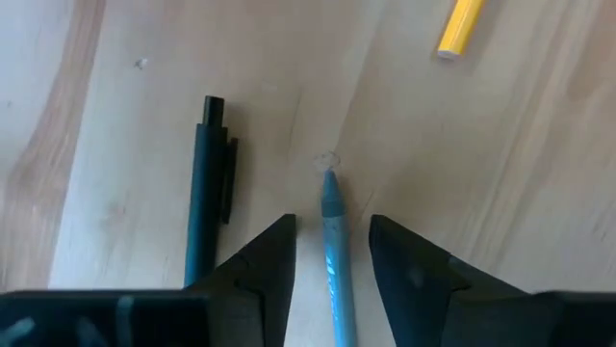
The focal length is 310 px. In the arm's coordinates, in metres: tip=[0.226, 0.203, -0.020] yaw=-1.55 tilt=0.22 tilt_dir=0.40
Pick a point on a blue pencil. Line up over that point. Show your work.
Blue pencil: at (336, 253)
Spot straight below the gripper: (338, 230)
Offset right in the image ≈ -0.001 m
Offset up in the image ≈ -0.005 m
Image right, in the arm's axes = (cos(yaw), sin(yaw)) = (cos(-1.55), sin(-1.55)) = (0.021, -1.000)
Image up, in the arm's axes = (-sin(yaw), cos(yaw)) = (1.000, 0.021)
Move = offset right * image right + offset up * image up = -0.001 * (0.021, -1.000) + (-0.005) * (1.000, 0.021) = (-0.005, 0.001) m
Target = tip + move = (0.226, 0.203) + (-0.005, 0.001) = (0.221, 0.204) m
Length of the move = sqrt((-0.005)^2 + 0.001^2) = 0.005 m
Lined up already (within 0.02 m)? 0.005 < 0.02, so yes
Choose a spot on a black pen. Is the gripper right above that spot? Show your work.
Black pen: at (205, 197)
Spot straight below the gripper: (338, 230)
Offset right in the image ≈ -0.043 m
Offset up in the image ≈ 0.014 m
Image right, in the arm's axes = (cos(yaw), sin(yaw)) = (cos(-1.55), sin(-1.55)) = (0.021, -1.000)
Image up, in the arm's axes = (-sin(yaw), cos(yaw)) = (1.000, 0.021)
Move = offset right * image right + offset up * image up = -0.043 * (0.021, -1.000) + 0.014 * (1.000, 0.021) = (0.013, 0.043) m
Target = tip + move = (0.226, 0.203) + (0.013, 0.043) = (0.239, 0.246) m
Length of the move = sqrt(0.013^2 + 0.043^2) = 0.045 m
Lined up (within 0.02 m)? 0.045 >= 0.02, so no
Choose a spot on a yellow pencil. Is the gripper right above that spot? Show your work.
Yellow pencil: at (458, 27)
Spot straight below the gripper: (338, 230)
Offset right in the image ≈ 0.033 m
Offset up in the image ≈ 0.064 m
Image right, in the arm's axes = (cos(yaw), sin(yaw)) = (cos(-1.55), sin(-1.55)) = (0.021, -1.000)
Image up, in the arm's axes = (-sin(yaw), cos(yaw)) = (1.000, 0.021)
Move = offset right * image right + offset up * image up = 0.033 * (0.021, -1.000) + 0.064 * (1.000, 0.021) = (0.065, -0.032) m
Target = tip + move = (0.226, 0.203) + (0.065, -0.032) = (0.291, 0.171) m
Length of the move = sqrt(0.065^2 + (-0.032)^2) = 0.072 m
Lined up (within 0.02 m)? 0.072 >= 0.02, so no
